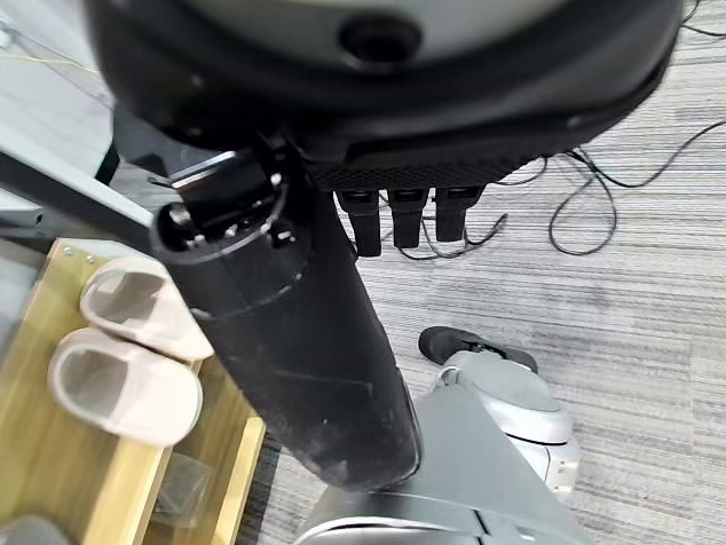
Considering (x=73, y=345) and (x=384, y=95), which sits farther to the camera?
(x=73, y=345)

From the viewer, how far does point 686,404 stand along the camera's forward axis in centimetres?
46.7

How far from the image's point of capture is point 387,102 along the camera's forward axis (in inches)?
1.94

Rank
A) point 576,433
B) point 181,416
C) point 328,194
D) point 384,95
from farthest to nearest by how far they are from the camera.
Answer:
point 576,433 > point 181,416 > point 328,194 > point 384,95

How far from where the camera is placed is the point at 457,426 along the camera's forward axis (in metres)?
0.175

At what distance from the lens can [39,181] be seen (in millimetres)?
279

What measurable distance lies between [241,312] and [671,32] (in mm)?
74

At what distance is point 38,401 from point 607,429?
0.787 meters

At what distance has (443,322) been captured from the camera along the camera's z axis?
1.995 ft

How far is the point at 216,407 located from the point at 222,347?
0.552 m

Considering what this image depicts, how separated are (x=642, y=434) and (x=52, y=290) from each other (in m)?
0.837

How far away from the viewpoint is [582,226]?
1.929 ft

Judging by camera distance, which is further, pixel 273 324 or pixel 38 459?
pixel 38 459

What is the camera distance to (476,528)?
0.311ft

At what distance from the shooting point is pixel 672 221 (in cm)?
54.5

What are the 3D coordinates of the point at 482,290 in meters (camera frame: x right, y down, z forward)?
(0.208, 0.030, 0.605)

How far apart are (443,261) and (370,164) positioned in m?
0.602

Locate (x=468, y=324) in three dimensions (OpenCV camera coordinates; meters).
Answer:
(0.181, 0.089, 0.593)

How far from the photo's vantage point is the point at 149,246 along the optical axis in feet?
1.161

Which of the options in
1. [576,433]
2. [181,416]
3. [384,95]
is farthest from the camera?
[576,433]

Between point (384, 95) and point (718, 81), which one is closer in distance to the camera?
point (384, 95)

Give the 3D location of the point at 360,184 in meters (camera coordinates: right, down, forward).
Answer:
(-0.001, -0.019, 0.074)

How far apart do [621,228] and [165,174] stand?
2.234 feet
